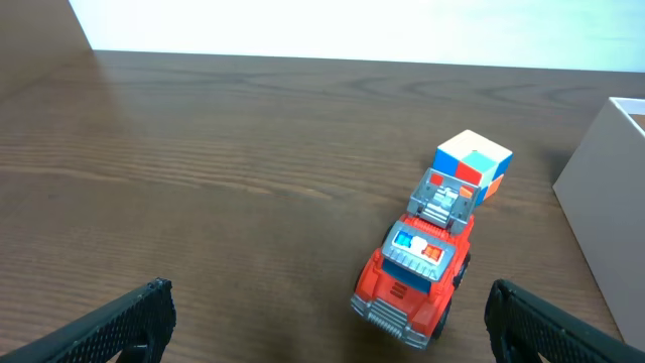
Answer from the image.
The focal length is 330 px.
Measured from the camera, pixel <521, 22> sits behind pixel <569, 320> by 44.4 centimeters.
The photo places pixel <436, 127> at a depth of 41.9 centimeters.
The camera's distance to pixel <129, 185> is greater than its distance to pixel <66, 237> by 5.1 centimeters.
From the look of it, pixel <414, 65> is 56.4 centimeters from the camera.
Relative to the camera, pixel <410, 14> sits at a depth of 52.8 centimeters.
